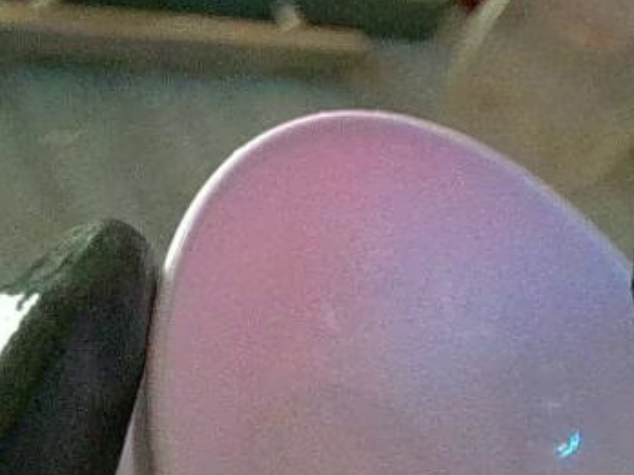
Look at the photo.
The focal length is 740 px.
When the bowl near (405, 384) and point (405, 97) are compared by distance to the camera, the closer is the bowl near (405, 384).
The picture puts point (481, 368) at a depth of 0.165m.
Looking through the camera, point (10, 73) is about 0.231m away.
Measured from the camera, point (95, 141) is 0.228m away.
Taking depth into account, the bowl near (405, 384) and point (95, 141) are 0.125m apart.
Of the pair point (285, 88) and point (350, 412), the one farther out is point (285, 88).
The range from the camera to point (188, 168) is 0.236m.
